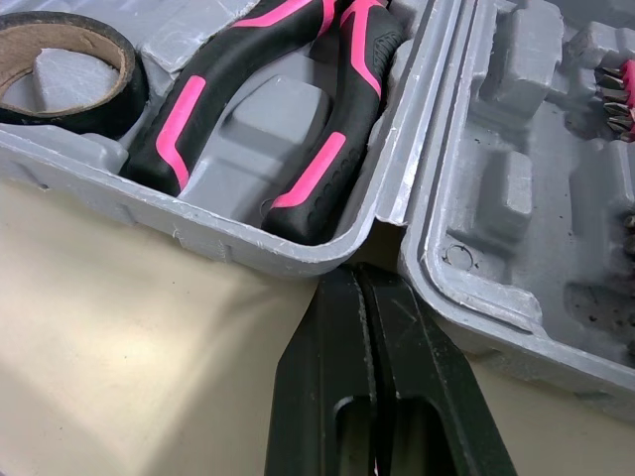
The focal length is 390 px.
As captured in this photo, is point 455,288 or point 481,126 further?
point 481,126

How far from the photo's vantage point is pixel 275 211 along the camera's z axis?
85 millimetres

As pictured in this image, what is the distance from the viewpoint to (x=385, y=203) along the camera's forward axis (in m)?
0.09

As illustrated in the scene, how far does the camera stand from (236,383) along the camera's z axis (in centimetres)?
8.4

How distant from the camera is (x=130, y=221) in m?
0.09

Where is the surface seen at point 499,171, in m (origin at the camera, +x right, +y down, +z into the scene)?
(0.051, -0.020, 0.111)

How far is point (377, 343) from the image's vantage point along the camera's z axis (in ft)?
0.21

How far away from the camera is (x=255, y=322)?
90 millimetres

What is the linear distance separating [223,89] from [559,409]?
0.372 feet

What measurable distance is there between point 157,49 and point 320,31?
0.176 ft

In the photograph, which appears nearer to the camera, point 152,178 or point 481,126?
point 152,178

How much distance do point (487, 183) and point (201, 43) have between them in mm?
91

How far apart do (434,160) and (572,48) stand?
0.11 meters

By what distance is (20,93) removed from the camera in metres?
0.10

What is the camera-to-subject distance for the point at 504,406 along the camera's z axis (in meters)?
0.09

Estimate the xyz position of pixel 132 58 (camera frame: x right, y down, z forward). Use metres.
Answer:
(-0.049, -0.048, 0.101)

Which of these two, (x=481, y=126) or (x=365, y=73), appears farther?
(x=481, y=126)

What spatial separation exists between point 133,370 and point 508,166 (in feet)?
0.36

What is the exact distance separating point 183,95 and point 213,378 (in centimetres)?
6.7

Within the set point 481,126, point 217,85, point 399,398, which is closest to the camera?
point 399,398

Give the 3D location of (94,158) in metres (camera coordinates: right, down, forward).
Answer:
(-0.050, -0.018, 0.085)

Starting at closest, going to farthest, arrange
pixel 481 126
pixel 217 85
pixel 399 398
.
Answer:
pixel 399 398
pixel 217 85
pixel 481 126

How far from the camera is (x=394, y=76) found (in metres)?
0.11
